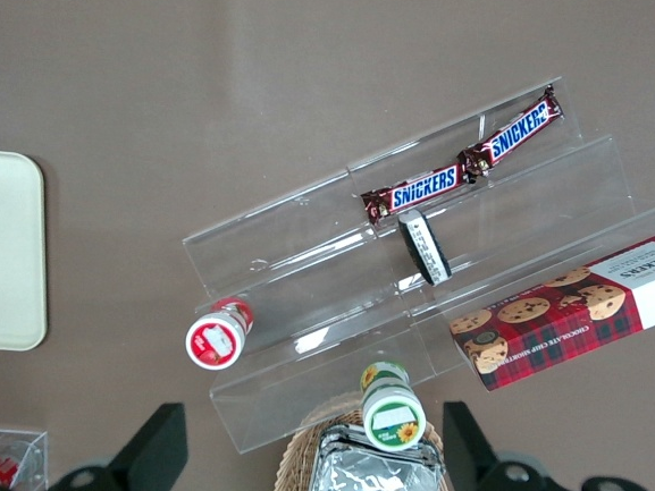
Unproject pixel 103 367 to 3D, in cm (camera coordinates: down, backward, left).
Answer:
(16.0, -60.3, 29.1)

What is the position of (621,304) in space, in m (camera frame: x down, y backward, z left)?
(0.047, -0.347, -0.232)

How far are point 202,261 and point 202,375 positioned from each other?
15.4 cm

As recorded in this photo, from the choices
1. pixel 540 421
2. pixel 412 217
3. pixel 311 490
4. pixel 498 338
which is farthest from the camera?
pixel 540 421

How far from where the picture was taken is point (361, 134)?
55.6cm

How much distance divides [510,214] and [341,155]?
0.227 m

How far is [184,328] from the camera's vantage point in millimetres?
591

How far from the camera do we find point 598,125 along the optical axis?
0.549m

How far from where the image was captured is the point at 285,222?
568 millimetres

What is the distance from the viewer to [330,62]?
547 mm

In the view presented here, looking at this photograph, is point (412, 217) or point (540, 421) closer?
point (412, 217)

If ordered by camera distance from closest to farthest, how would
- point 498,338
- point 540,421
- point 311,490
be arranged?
point 498,338
point 311,490
point 540,421

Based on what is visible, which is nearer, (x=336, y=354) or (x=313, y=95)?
(x=336, y=354)

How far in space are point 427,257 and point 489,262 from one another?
0.500 ft

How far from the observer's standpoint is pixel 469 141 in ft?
1.812

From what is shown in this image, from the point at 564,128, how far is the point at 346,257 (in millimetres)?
313

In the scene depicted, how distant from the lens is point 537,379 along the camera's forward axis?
58.8cm

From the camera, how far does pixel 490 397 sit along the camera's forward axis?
59.6 centimetres

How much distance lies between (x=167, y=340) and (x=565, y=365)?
1.724 feet

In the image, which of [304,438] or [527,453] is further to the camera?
[527,453]

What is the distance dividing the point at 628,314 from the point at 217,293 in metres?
0.446

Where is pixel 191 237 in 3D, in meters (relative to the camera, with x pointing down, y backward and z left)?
(-0.010, -0.573, 0.170)

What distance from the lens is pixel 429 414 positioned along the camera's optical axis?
0.606 meters
